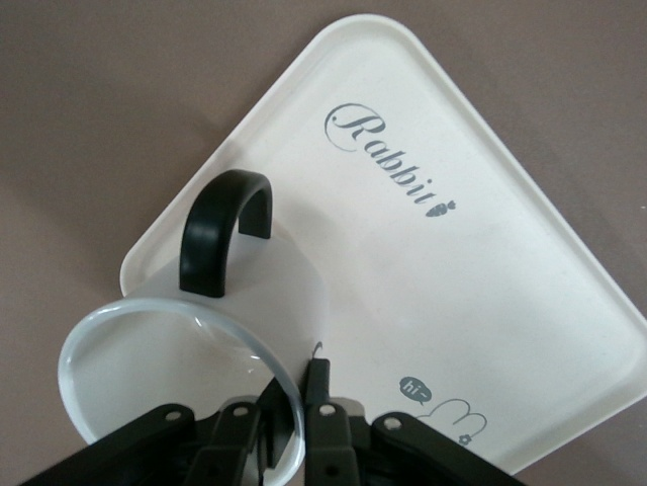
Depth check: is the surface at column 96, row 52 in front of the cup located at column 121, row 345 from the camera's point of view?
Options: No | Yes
No
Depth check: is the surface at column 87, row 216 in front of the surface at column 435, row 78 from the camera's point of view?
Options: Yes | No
No
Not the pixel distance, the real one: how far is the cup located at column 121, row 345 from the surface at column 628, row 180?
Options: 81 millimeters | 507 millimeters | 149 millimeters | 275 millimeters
275 millimeters
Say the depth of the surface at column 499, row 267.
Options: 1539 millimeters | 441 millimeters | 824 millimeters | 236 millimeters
236 millimeters
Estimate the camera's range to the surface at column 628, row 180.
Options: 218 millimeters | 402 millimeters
218 millimeters
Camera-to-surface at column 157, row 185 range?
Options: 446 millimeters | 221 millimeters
221 millimeters
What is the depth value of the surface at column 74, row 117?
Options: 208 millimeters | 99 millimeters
208 millimeters
